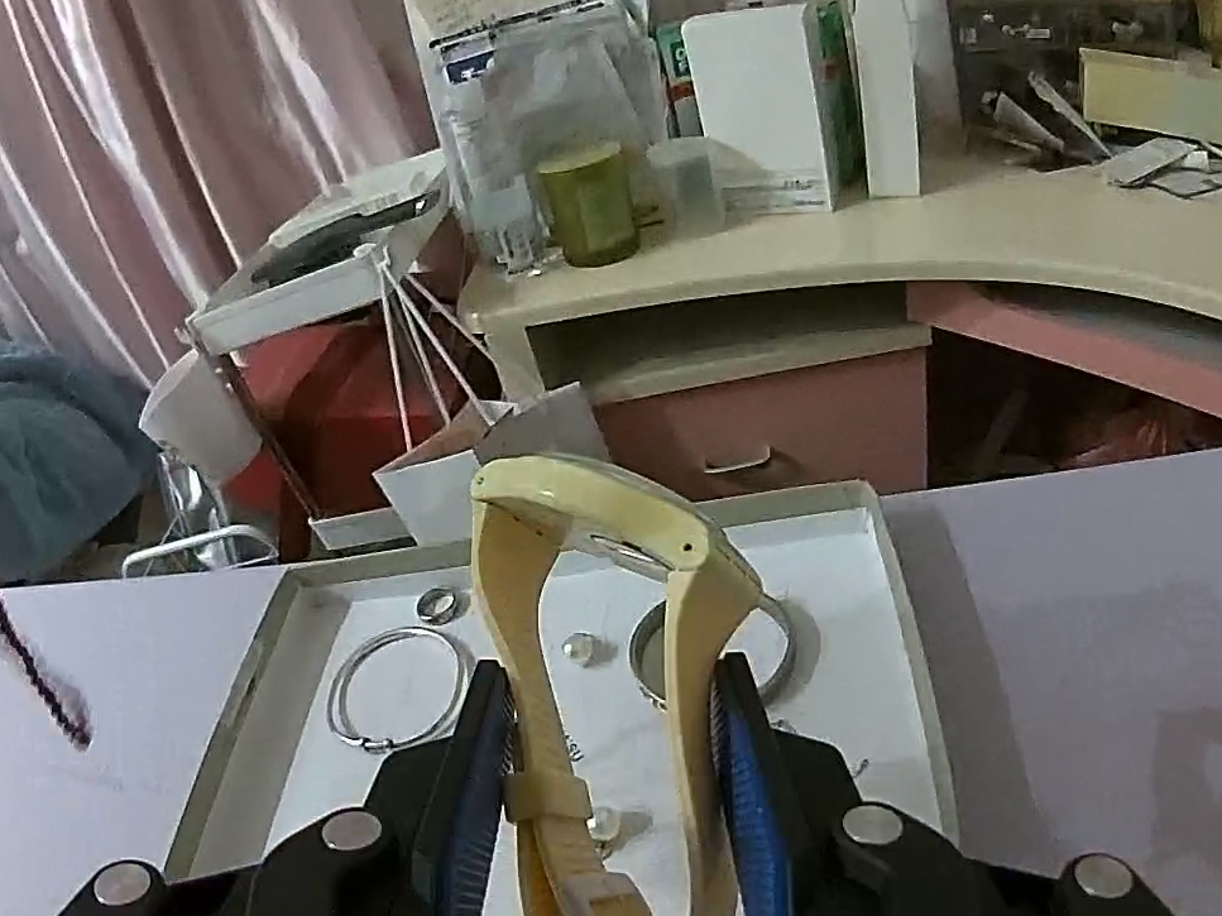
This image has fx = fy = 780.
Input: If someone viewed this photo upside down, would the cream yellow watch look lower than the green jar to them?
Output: no
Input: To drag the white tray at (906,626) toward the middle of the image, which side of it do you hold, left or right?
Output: left
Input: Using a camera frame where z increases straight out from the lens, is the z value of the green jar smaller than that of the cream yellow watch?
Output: no
